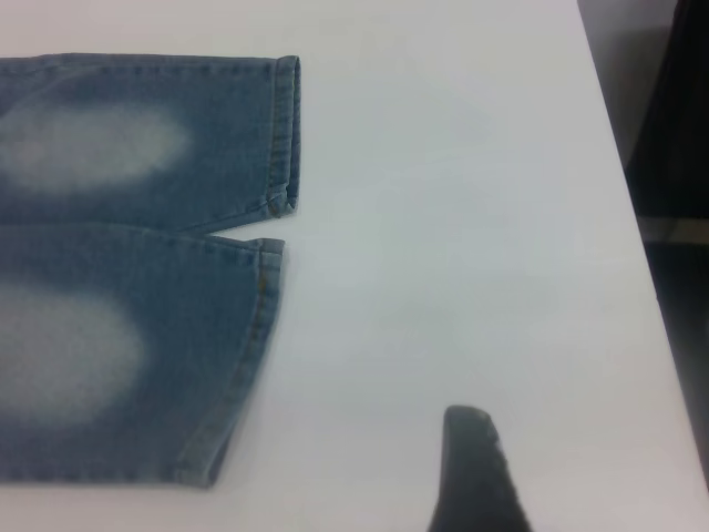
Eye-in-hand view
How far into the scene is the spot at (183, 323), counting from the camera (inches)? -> 18.9 in.
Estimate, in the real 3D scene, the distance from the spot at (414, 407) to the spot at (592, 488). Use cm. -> 11.4 cm.
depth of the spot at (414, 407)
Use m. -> 0.436 m.
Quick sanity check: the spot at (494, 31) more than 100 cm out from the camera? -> Nope.
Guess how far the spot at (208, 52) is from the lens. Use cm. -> 66.7 cm.
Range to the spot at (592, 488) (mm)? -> 401 mm.
